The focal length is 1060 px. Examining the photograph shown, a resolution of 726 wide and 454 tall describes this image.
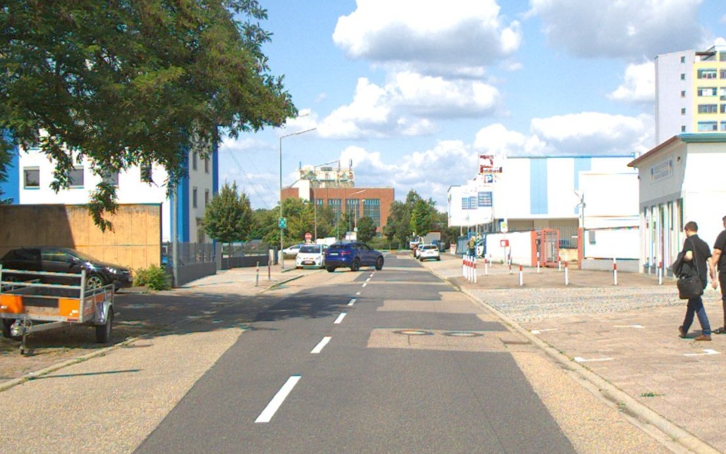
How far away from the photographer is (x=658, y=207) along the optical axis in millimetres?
39707

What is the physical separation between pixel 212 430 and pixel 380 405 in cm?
189

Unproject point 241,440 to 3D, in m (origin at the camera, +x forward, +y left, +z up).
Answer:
(8.39, 0.95, -1.61)

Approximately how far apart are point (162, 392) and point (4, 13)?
10.7 m

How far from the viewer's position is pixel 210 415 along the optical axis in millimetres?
9723

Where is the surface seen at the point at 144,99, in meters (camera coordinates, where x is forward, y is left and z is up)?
(18.50, 3.75, 2.10)

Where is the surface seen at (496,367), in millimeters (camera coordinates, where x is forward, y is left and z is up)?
(14235, -1816, -1812)

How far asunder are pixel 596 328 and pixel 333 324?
5367mm

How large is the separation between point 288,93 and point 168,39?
5.21m

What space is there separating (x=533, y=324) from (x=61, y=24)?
10.5 meters

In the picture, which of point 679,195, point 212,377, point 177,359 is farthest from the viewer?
point 679,195

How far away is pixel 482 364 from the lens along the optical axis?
14.5 meters

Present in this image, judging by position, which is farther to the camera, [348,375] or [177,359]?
[177,359]

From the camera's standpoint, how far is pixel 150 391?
11.7 m

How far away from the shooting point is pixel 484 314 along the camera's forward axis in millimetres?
25227

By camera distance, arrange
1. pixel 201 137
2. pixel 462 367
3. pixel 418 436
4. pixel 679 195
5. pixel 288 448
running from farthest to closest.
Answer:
pixel 679 195 → pixel 201 137 → pixel 462 367 → pixel 418 436 → pixel 288 448

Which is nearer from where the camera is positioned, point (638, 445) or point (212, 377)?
point (638, 445)

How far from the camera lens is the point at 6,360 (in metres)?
16.2

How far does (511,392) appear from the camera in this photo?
1132cm

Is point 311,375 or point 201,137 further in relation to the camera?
point 201,137

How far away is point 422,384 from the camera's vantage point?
12.1 metres

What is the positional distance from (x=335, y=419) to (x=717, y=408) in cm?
368

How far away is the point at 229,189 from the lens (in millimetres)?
78787
